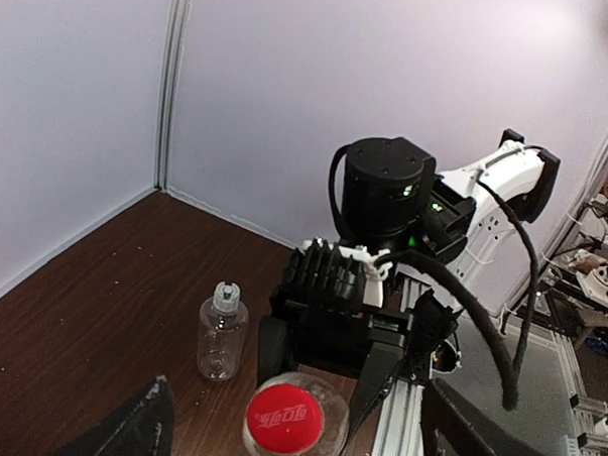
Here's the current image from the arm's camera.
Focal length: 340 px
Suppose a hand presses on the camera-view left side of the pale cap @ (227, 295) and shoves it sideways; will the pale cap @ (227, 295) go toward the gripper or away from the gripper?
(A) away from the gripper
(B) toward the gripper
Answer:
B
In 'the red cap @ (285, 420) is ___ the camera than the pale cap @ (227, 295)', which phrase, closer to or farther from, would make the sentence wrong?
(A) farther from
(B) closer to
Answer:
A
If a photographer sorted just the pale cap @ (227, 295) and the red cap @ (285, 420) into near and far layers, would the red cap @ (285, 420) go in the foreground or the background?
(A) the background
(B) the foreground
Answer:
B
